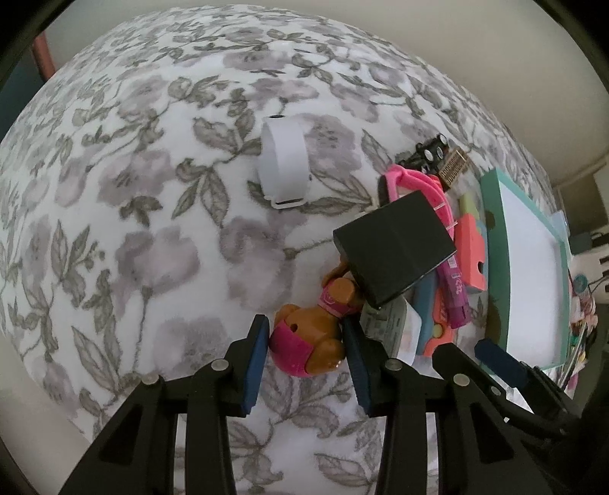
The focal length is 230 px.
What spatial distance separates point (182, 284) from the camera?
0.435 feet

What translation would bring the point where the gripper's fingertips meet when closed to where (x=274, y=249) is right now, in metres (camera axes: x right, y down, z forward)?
(-0.019, -0.043, 0.019)

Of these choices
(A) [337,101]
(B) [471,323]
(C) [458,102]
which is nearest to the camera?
(B) [471,323]

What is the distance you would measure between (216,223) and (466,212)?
218mm

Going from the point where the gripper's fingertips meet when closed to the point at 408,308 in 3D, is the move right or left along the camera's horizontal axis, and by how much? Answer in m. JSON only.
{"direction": "right", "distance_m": 0.057}

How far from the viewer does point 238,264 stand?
14.3 cm

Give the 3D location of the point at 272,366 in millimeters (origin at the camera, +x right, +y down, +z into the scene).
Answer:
(-19, 64, 134)

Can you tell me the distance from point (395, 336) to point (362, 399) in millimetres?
45

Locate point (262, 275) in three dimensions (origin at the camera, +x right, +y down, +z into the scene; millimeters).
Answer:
(-25, 9, 145)

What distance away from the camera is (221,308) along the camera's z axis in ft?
0.443

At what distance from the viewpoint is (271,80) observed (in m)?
0.187

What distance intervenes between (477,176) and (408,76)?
166 mm

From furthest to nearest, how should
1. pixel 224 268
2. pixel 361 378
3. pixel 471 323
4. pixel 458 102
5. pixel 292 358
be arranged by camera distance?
pixel 458 102
pixel 471 323
pixel 224 268
pixel 292 358
pixel 361 378

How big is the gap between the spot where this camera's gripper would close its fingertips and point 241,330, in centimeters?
3.8

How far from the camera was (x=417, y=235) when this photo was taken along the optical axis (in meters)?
0.100

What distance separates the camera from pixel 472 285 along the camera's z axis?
155 mm

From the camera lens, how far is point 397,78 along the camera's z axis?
224 millimetres

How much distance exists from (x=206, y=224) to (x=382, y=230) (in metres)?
0.109

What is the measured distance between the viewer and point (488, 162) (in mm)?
236

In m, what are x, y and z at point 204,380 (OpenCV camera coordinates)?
(-0.034, 0.041, 0.068)

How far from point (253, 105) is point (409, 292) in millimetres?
207

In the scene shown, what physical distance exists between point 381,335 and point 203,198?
0.142m

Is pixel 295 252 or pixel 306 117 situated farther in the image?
pixel 306 117

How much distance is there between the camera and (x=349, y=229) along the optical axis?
104 millimetres

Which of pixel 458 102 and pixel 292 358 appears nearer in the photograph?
pixel 292 358

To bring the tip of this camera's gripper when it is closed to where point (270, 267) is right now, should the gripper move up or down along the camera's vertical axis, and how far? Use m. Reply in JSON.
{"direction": "up", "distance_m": 0.031}

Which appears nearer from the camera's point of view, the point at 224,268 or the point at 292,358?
the point at 292,358
